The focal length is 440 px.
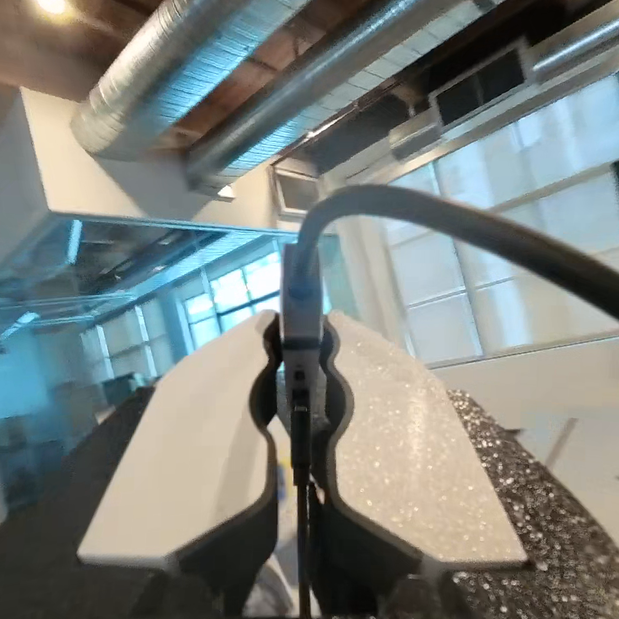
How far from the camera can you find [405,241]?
4.853 metres

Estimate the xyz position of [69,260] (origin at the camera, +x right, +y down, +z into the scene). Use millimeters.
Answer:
(-2109, -395, 3870)

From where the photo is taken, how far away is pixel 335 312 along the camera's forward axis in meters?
0.124

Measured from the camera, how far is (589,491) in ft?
3.719

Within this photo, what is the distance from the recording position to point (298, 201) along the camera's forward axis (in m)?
4.405

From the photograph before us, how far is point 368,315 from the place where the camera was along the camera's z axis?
4.816 m

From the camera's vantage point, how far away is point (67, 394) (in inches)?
148.13

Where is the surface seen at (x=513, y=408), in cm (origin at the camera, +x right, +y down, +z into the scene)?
(191.5, 97.3, 418.0)

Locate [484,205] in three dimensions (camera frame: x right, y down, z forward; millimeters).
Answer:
(1633, -935, 4353)

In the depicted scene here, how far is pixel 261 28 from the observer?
2235mm

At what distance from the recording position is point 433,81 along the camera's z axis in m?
3.800

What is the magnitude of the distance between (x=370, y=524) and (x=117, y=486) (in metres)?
0.042

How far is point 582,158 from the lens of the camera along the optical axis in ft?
12.671
